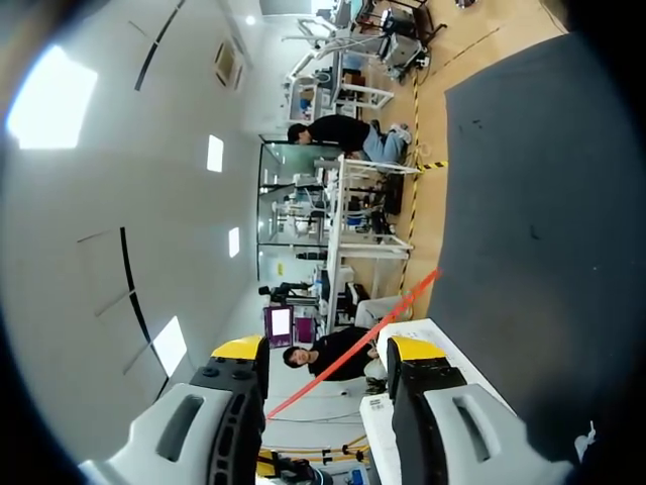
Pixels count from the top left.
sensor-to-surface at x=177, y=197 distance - 2.16 m
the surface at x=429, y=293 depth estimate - 1.58 m
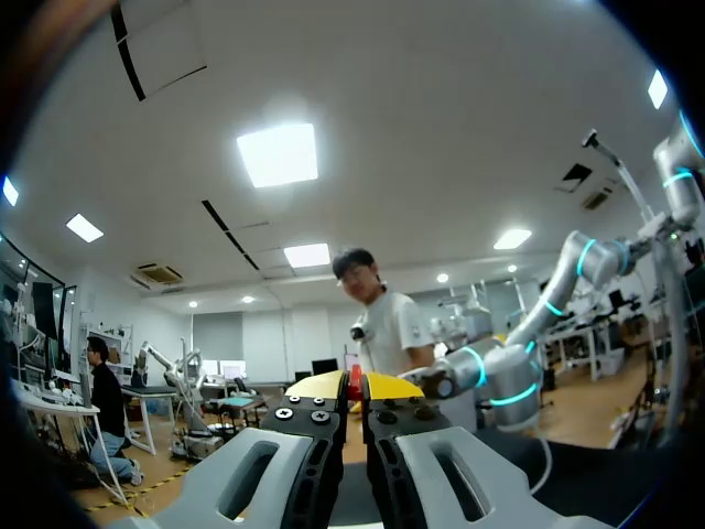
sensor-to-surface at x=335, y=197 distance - 2.25 m
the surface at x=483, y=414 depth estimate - 1.76 m
